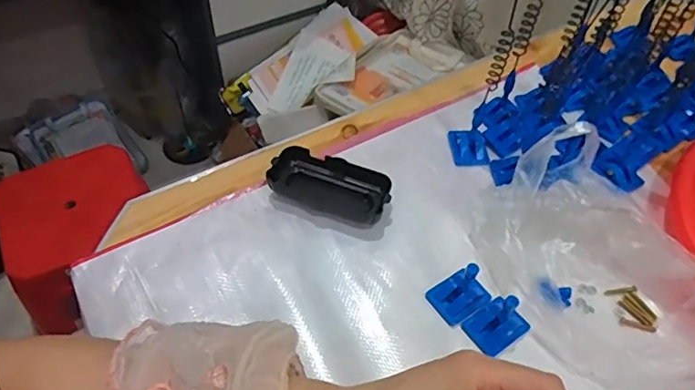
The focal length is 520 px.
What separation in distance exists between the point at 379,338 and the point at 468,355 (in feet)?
0.38

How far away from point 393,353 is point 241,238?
0.16 metres

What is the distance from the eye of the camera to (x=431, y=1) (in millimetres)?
1191

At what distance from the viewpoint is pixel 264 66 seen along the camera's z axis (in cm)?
126.7

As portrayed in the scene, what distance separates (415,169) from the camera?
20.65 inches

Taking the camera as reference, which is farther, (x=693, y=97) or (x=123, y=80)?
(x=123, y=80)

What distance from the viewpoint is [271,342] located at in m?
0.33

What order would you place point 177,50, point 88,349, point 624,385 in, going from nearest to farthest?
1. point 88,349
2. point 624,385
3. point 177,50

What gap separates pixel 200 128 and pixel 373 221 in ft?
3.96

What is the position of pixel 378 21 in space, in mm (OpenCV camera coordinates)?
(78, -438, 1336)

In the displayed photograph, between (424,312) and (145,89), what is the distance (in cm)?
129.7

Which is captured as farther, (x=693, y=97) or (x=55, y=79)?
(x=55, y=79)

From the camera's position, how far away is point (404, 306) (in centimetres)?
43.2

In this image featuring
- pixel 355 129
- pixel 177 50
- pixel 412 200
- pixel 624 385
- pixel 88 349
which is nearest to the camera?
pixel 88 349

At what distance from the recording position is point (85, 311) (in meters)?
0.42

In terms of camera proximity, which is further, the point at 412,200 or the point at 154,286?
the point at 412,200

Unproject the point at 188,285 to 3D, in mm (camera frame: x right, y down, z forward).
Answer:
(-133, 76, 429)

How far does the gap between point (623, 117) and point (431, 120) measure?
203 millimetres

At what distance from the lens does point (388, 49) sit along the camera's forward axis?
1.23m

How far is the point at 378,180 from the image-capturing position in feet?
1.56

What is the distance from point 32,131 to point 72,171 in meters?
0.64

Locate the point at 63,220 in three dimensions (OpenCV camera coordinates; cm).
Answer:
(-55.4, 5.1, 99.5)

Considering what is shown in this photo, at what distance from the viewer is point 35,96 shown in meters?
1.50
